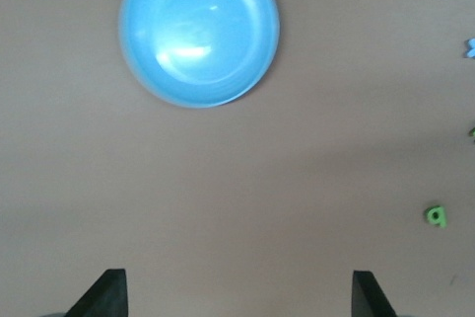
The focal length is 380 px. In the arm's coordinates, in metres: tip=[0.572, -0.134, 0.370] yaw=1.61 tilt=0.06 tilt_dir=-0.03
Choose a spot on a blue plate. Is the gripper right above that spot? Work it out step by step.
Blue plate: at (199, 22)
Going straight down, the gripper lands at: (257, 151)
Offset right in the image ≈ -0.072 m
Offset up in the image ≈ 0.177 m
Image right, in the arm's axes = (cos(yaw), sin(yaw)) = (cos(1.61), sin(1.61)) = (-0.039, 0.999)
Image up, in the arm's axes = (-sin(yaw), cos(yaw)) = (-0.999, -0.039)
Move = offset right * image right + offset up * image up = -0.072 * (-0.039, 0.999) + 0.177 * (-0.999, -0.039) = (-0.174, -0.079) m
Target = tip + move = (0.572, -0.134) + (-0.174, -0.079) = (0.398, -0.213) m
Distance to move = sqrt((-0.174)^2 + (-0.079)^2) = 0.191 m
Lined up (within 0.02 m)? 0.191 >= 0.02, so no
